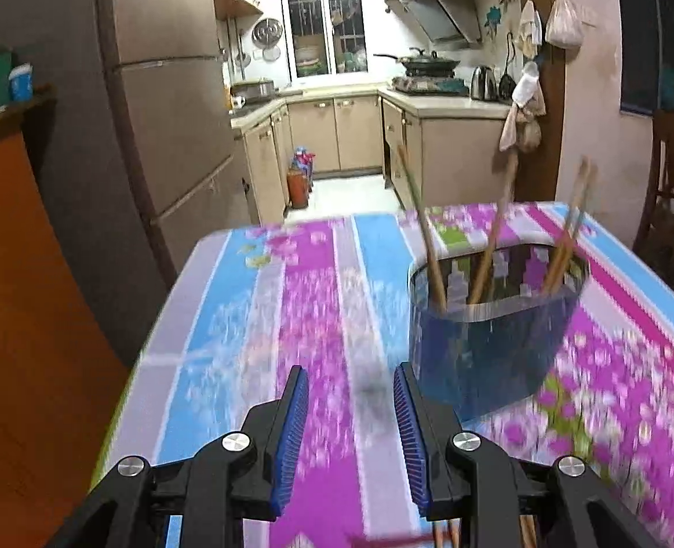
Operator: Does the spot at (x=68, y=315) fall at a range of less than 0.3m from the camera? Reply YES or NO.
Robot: NO
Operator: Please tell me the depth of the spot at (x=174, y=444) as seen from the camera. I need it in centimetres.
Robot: 29.5cm
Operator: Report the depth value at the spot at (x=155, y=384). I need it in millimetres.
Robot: 362mm
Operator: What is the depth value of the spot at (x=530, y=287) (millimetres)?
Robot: 292mm
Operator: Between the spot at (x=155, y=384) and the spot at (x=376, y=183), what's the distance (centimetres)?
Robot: 282.0cm
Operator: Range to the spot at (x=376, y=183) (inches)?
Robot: 117.3in
